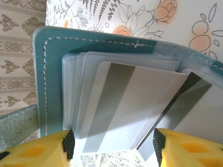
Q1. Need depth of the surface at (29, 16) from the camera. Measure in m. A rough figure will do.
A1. 0.43m

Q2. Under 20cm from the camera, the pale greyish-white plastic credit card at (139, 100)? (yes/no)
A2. yes

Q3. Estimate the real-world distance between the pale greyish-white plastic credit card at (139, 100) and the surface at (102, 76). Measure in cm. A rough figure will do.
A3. 3cm

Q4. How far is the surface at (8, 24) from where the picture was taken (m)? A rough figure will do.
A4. 0.41m

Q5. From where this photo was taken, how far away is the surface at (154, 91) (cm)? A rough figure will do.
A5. 8cm

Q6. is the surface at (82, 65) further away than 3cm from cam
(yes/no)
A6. yes

